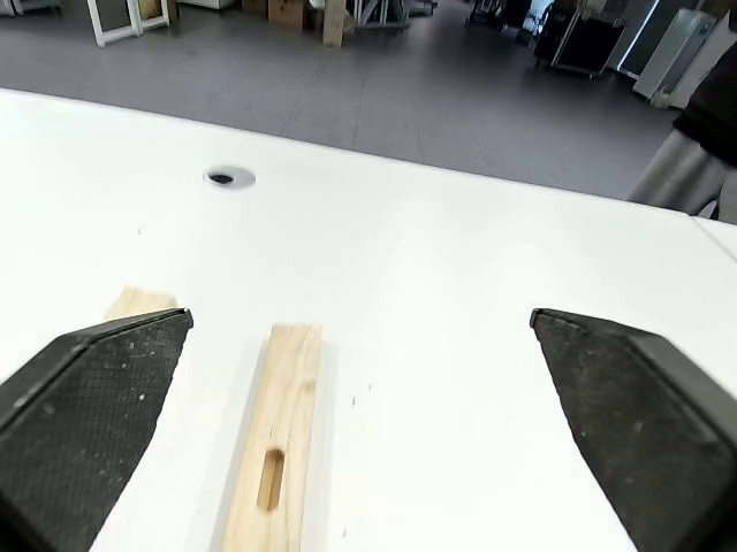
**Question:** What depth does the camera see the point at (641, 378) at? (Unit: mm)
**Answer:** 66 mm.

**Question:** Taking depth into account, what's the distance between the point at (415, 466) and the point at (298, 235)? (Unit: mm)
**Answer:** 246 mm.

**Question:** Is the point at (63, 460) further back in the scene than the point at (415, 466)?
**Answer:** No.

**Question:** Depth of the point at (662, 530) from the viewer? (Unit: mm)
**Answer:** 63 mm.

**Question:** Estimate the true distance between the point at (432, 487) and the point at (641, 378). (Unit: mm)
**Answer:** 182 mm.

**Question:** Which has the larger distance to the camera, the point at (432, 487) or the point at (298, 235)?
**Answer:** The point at (298, 235).

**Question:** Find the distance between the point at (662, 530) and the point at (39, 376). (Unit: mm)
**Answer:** 115 mm.

